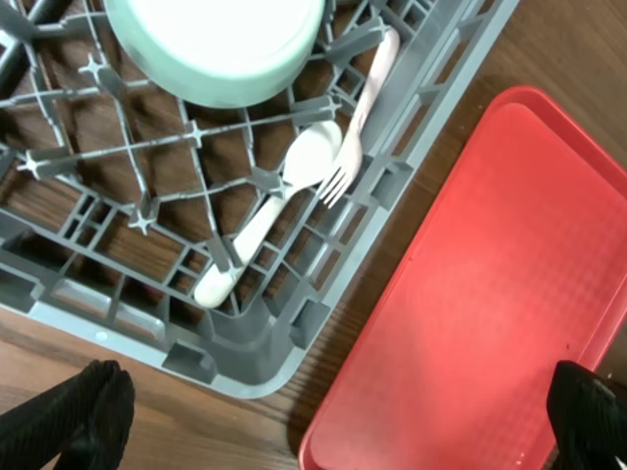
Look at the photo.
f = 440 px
Which direction, left or right, aligns the end effector with the pale green bowl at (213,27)?
left
I'm the arm. In my wrist camera, how far is the pale green bowl above or below where I'm pointing in centimeters? Use signs: + is up.
6.8
how far is the pale green bowl in front of gripper along the direction its pointing
Give it in centimeters.
15.5
Which direction and how far sideways to align the fingertips with the white spoon in centimeters? Positive means right.
-5.2
The white spoon: still ahead of the fingertips after they advance 9.2 centimeters in the direction they face?
yep
